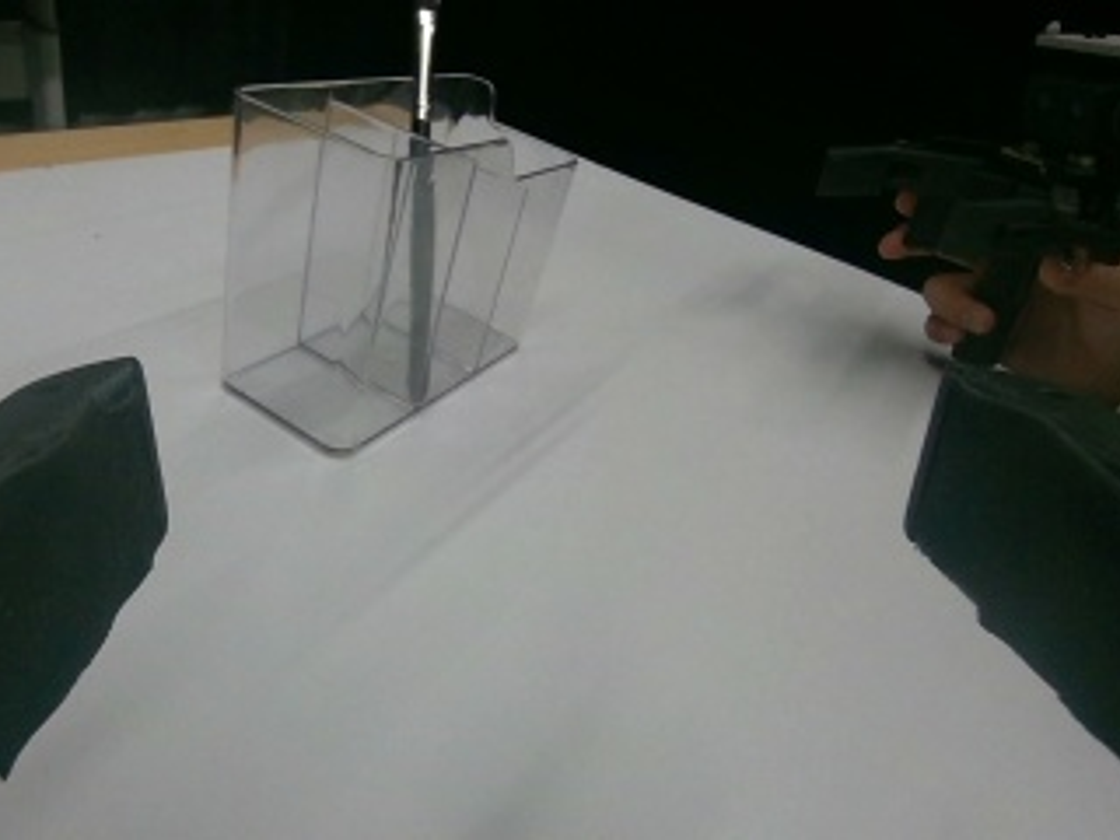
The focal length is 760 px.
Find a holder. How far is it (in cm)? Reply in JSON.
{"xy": [393, 222], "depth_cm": 21.0}
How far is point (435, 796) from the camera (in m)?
0.167
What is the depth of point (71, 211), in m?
0.354
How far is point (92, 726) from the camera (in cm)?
16.1
